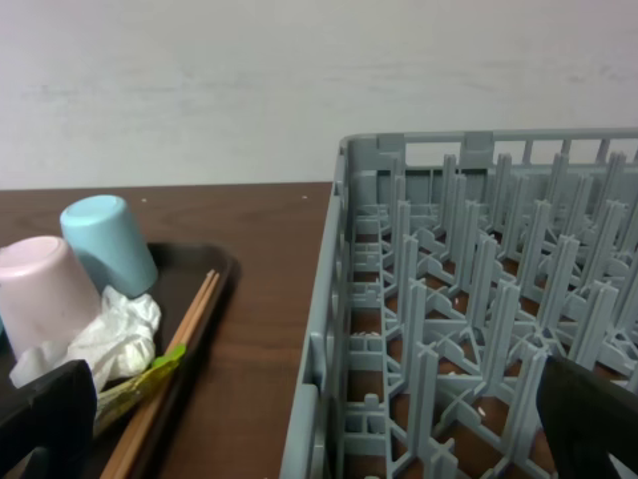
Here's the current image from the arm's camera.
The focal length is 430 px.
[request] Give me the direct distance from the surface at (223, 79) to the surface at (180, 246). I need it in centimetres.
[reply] About 23.4 cm, straight-line.
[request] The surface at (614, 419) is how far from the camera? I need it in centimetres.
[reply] Maybe 7.0 cm.
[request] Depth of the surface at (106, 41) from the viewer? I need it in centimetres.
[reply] Depth: 54.4 cm.
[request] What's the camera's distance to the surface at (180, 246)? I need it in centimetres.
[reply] The camera is 47.0 cm from the surface at (180, 246).
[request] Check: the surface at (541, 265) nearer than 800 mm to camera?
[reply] Yes.
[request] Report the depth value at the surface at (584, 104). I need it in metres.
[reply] About 0.539 m from the camera.
